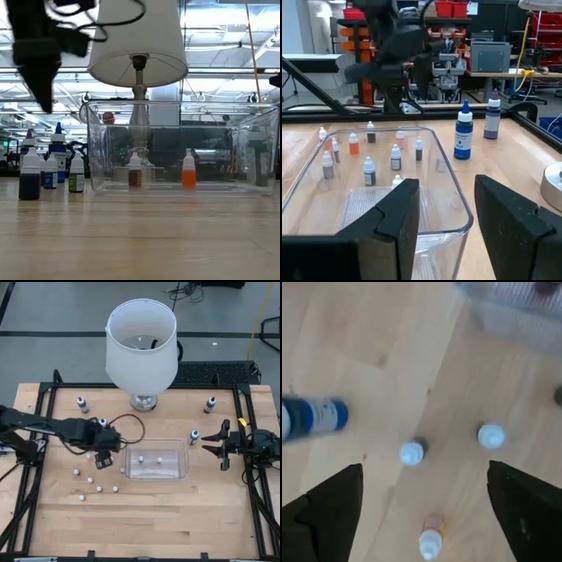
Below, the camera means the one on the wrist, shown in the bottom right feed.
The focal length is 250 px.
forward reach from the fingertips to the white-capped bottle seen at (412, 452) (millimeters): 84
